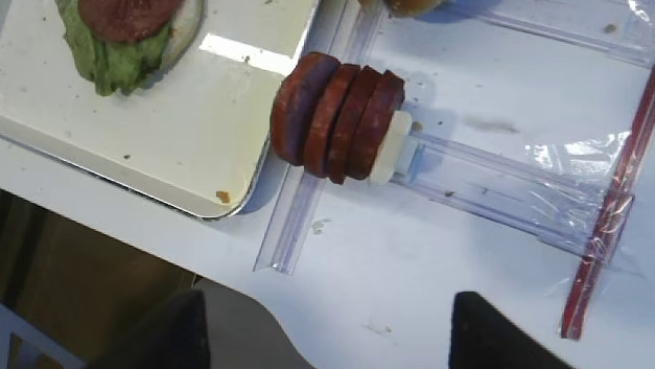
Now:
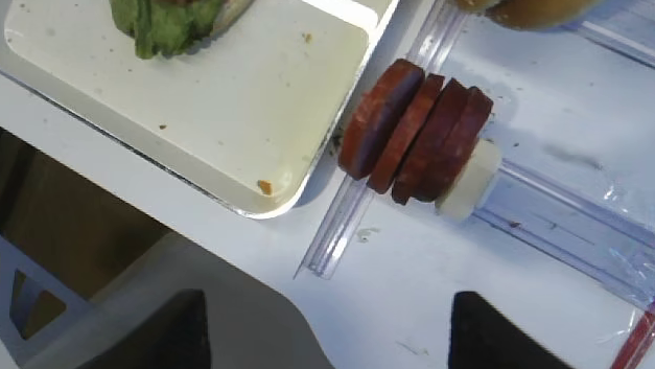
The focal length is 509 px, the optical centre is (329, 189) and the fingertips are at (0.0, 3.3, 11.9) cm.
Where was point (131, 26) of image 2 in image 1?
[91, 70]
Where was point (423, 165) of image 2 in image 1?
[346, 139]
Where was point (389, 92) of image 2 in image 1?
[304, 76]
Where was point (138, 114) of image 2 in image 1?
[104, 149]
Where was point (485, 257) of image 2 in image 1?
[428, 230]
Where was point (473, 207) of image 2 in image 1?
[394, 169]
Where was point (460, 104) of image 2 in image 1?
[372, 82]
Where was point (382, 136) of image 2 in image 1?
[307, 118]
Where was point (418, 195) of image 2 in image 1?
[350, 172]
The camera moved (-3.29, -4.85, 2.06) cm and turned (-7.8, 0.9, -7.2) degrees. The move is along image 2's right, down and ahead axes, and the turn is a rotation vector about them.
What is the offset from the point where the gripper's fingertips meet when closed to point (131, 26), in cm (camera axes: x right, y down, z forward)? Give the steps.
In image 1: (91, 70)
Lens distortion: small
Without the rotation = (91, 70) rotated by (7.8, -0.9, 7.2) degrees = (92, -39)
Disparity in y = -39 - 26 = -65 px
Pixels from centre = -39 - 189 = -228 px
Depth = (focal length * move down - pixels from centre * move ahead) / disparity = (509 * (-4.85) - (-228) * 2.06) / (-65) = (-2468.65 - (-469.68)) / (-65) = -1998.97 / (-65) = 30.8 cm
Right of the camera ~ -11.9 cm
Down from the camera ~ -9.7 cm
Offset = (right, down, depth) - fingertips = (-11.9, -9.7, 30.8) - (0.0, 3.3, 11.9) = (-11.9, -13.0, 18.9) cm
Between the fingers? no
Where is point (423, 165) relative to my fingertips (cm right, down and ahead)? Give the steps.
In image 1: (346, 139)
Lens distortion: small
Without the rotation = (346, 139) rotated by (7.8, -0.9, 7.2) degrees = (349, 70)
Disparity in y = 70 - 165 = -95 px
Pixels from centre = 70 - 189 = -119 px
Depth = (focal length * move down - pixels from centre * move ahead) / disparity = (509 * (-4.85) - (-119) * 2.06) / (-95) = (-2468.65 - (-245.14)) / (-95) = -2223.51 / (-95) = 23.4 cm
Right of the camera = (x - centre x) * depth / focal length = (423 - 329) * 23.4 / 509 = 4.3 cm
Down from the camera = (y - centre y) * depth / focal length = (165 - 189) * 23.4 / 509 = -1.1 cm
Offset = (right, down, depth) - fingertips = (4.3, -1.1, 23.4) - (0.0, 3.3, 11.9) = (4.3, -4.4, 11.5) cm
Between the fingers? no
